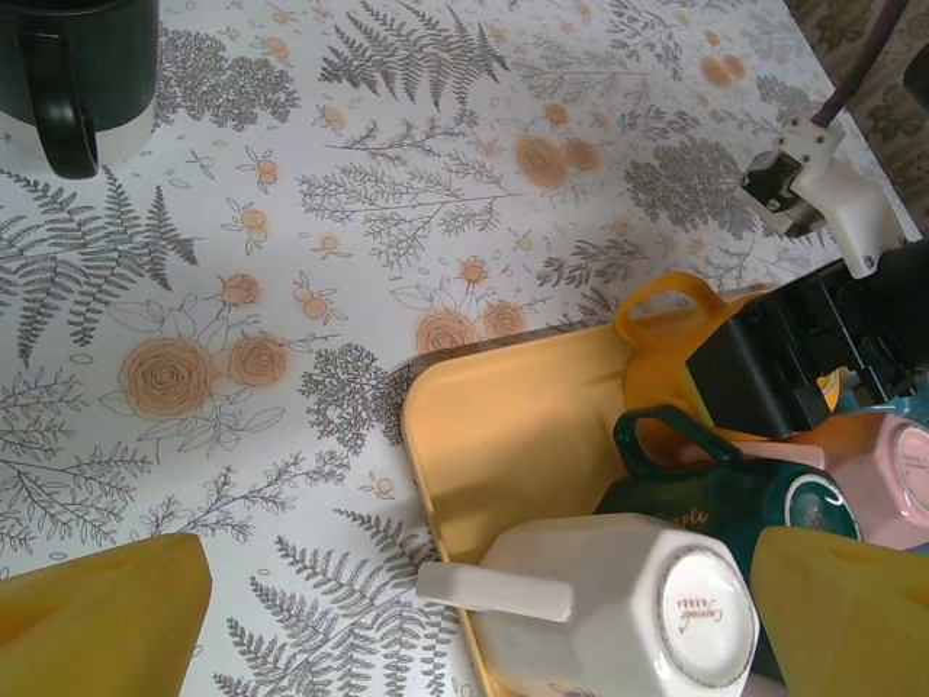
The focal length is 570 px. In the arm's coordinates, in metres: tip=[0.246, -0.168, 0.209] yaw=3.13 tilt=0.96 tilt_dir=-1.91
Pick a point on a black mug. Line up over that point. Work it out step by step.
Black mug: at (79, 58)
Spot straight below the gripper: (305, 592)
Gap right in the image ~ -0.119 m
Gap up in the image ~ 0.189 m
Image right, in the arm's axes = (cos(yaw), sin(yaw)) = (cos(3.13), sin(3.13)) = (-1.000, 0.012)
Image up, in the arm's axes = (-sin(yaw), cos(yaw)) = (-0.012, -1.000)
Move = gap right * image right + gap up * image up = -0.119 * (-1.000, 0.012) + 0.189 * (-0.012, -1.000) = (0.117, -0.190) m
New position = tip + move = (0.246, -0.168) + (0.117, -0.190) = (0.363, -0.358) m
Length of the move = sqrt(0.117**2 + (-0.190)**2) = 0.223 m
Lined up to begin with (within 0.02 m)? 0.223 >= 0.02, so no
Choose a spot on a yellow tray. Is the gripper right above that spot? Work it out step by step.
Yellow tray: at (508, 427)
Spot straight below the gripper: (305, 592)
Gap right in the image ~ 0.103 m
Gap up in the image ~ 0.087 m
Image right, in the arm's axes = (cos(yaw), sin(yaw)) = (cos(3.13), sin(3.13)) = (-1.000, 0.012)
Image up, in the arm's axes = (-sin(yaw), cos(yaw)) = (-0.012, -1.000)
Move = gap right * image right + gap up * image up = 0.103 * (-1.000, 0.012) + 0.087 * (-0.012, -1.000) = (-0.104, -0.086) m
New position = tip + move = (0.246, -0.168) + (-0.104, -0.086) = (0.142, -0.254) m
Length of the move = sqrt((-0.104)**2 + (-0.086)**2) = 0.135 m
Lined up (within 0.02 m)? 0.135 >= 0.02, so no
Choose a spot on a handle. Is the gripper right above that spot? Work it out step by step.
Handle: at (66, 131)
Spot straight below the gripper: (305, 592)
Gap right in the image ~ -0.117 m
Gap up in the image ~ 0.157 m
Image right, in the arm's axes = (cos(yaw), sin(yaw)) = (cos(3.13), sin(3.13)) = (-1.000, 0.012)
Image up, in the arm's axes = (-sin(yaw), cos(yaw)) = (-0.012, -1.000)
Move = gap right * image right + gap up * image up = -0.117 * (-1.000, 0.012) + 0.157 * (-0.012, -1.000) = (0.115, -0.158) m
New position = tip + move = (0.246, -0.168) + (0.115, -0.158) = (0.361, -0.326) m
Length of the move = sqrt(0.115**2 + (-0.158)**2) = 0.195 m
Lined up (within 0.02 m)? 0.195 >= 0.02, so no
